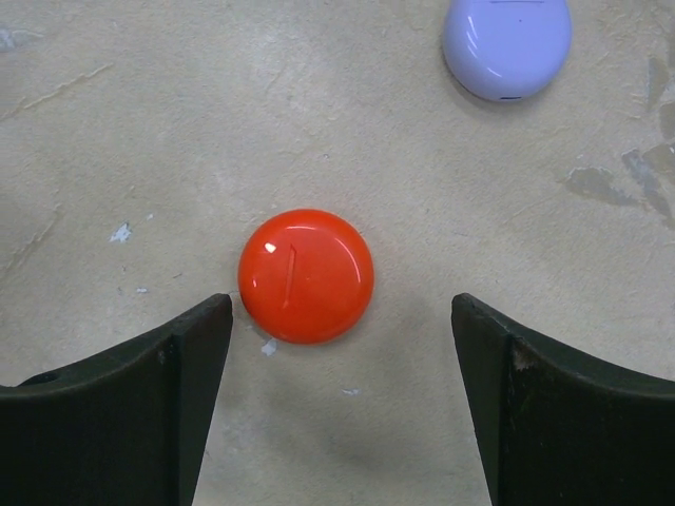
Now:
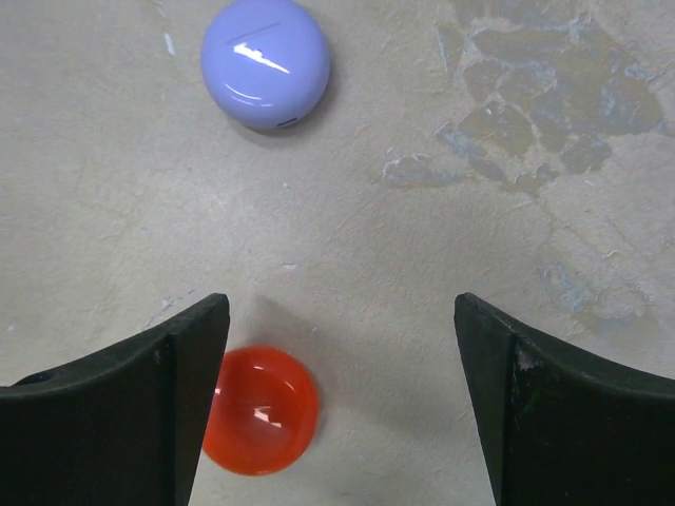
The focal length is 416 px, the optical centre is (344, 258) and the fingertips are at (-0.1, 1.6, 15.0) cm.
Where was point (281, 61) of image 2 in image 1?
[531, 39]
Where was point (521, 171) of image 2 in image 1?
out of view
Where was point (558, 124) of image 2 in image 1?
out of view
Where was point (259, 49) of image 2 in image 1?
[521, 20]
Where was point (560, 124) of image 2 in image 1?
out of view
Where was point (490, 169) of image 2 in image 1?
[660, 202]
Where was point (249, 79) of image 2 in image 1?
[497, 43]
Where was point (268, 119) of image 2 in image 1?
[497, 88]
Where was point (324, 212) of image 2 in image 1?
[507, 195]
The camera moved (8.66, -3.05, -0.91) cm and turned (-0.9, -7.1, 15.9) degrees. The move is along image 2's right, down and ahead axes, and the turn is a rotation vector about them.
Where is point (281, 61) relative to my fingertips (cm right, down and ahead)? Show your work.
Match in image 1: (531, 39)
Lens distortion: small
Without the rotation = (531, 39) rotated by (0.9, 7.1, -15.9) degrees = (523, -35)
Shift in x = 523 − 281 = 242 px
Pixels from centre = 523 − 344 = 179 px
Depth = (focal length × move right − pixels from centre × move ahead) ÷ shift = (416 × 8.66 − 179 × (-0.91)) ÷ 242 = (3602.56 − (-162.89)) ÷ 242 = 3765.45 ÷ 242 = 15.6 cm
Right of the camera = (x − centre x) × depth ÷ focal length = (281 − 344) × 15.6 ÷ 416 = -2.4 cm
Down from the camera = (y − centre y) × depth ÷ focal length = (61 − 258) × 15.6 ÷ 416 = -7.4 cm
From the fingertips = (right, down, depth) − fingertips = (-2.4, -7.4, 15.6) − (-0.1, 1.6, 15.0) = (-2.3, -9.0, 0.6) cm
Between the fingers? no
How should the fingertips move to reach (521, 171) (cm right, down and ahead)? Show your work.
Match in image 1: out of view, so can't triangulate
Depth by eye ≈ 16.9 cm
Right of the camera = (x − centre x) × depth ÷ focal length = (521 − 344) × 16.9 ÷ 416 = 7.2 cm
Down from the camera = (y − centre y) × depth ÷ focal length = (171 − 258) × 16.9 ÷ 416 = -3.5 cm
From the fingertips = (right, down, depth) − fingertips = (7.2, -3.5, 16.9) − (-0.1, 1.6, 15.0) = (7.3, -5.1, 1.9) cm
Between the fingers? no
